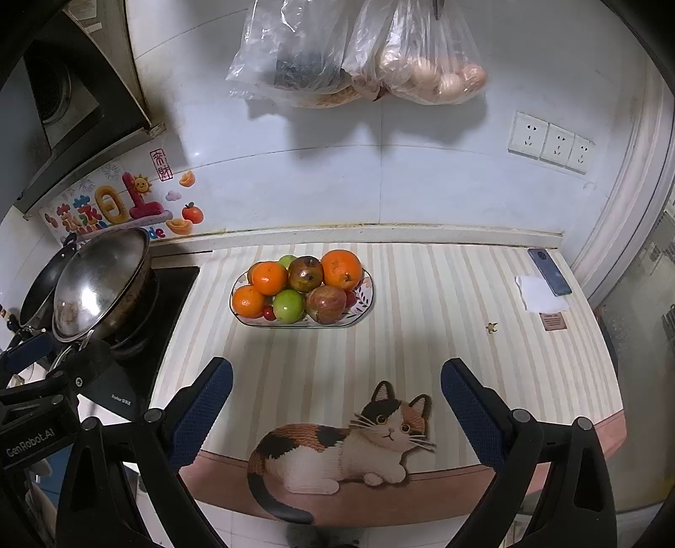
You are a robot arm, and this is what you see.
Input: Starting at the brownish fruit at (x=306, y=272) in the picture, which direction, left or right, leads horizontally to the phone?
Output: right
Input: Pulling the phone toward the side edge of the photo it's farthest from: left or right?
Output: left
